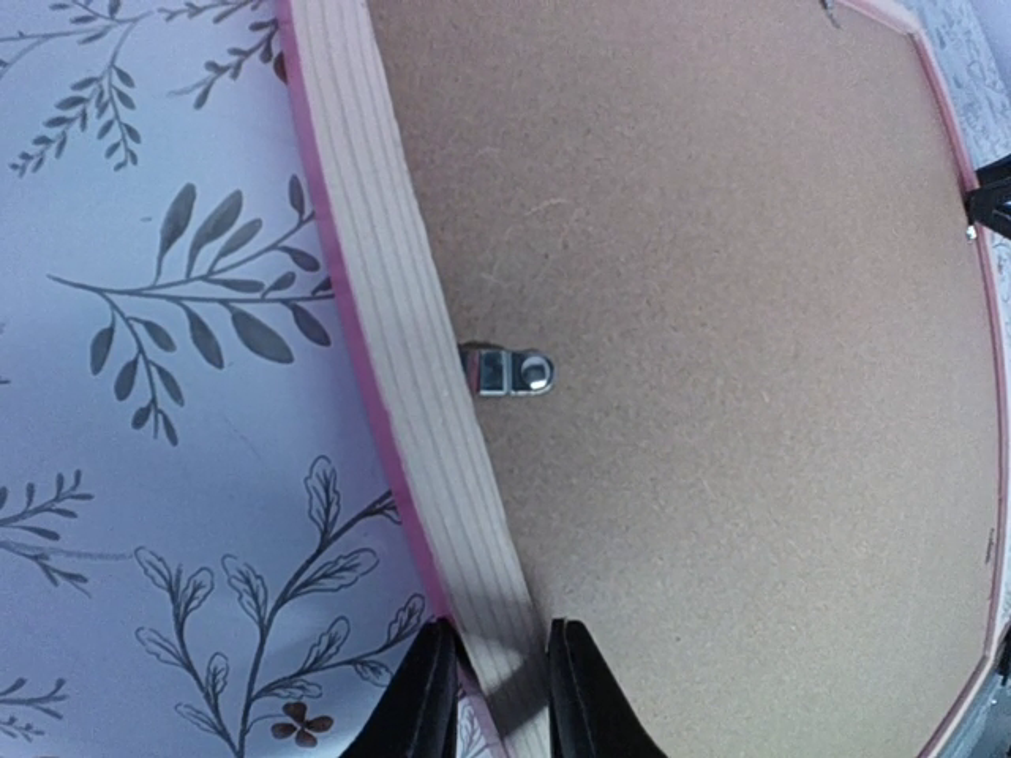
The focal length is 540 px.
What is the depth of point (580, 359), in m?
0.11
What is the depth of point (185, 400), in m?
0.09
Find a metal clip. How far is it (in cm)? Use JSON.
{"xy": [496, 371], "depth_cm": 9.8}
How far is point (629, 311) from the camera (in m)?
0.11
